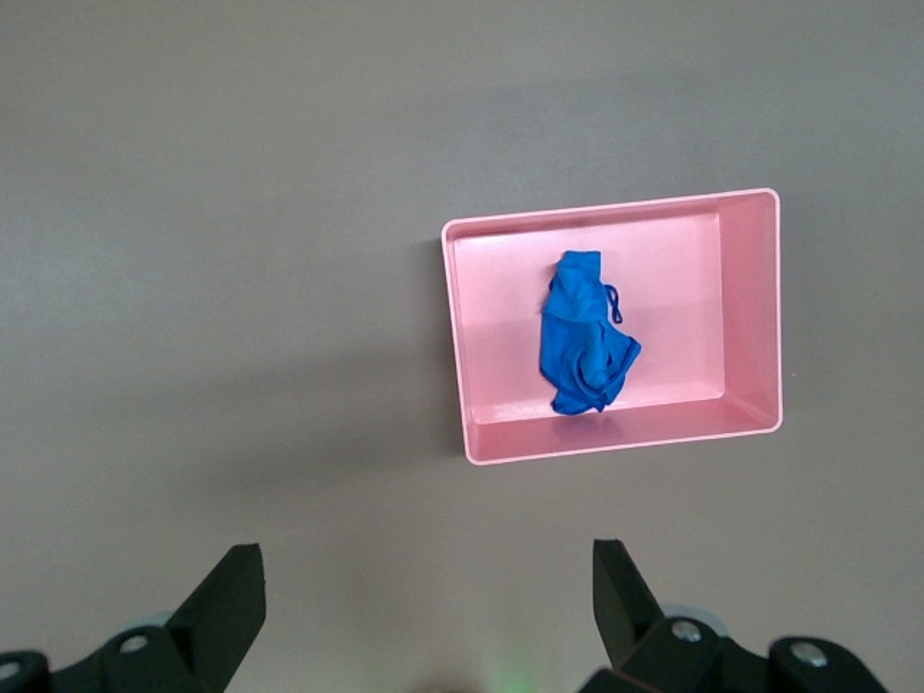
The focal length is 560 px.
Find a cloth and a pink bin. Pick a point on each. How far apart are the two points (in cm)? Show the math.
Cloth: pixel (585, 354), depth ≈ 59.5 cm
Pink bin: pixel (690, 263), depth ≈ 63.0 cm
Gap across the image ≈ 16.3 cm
Depth gap = 63.0 - 59.5 = 3.5 cm
Total distance = √(gap across the image² + depth gap²) = √(16.3² + 3.5²) = 16.7 cm
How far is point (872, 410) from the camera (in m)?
0.661
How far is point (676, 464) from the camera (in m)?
0.666
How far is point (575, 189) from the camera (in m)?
0.611
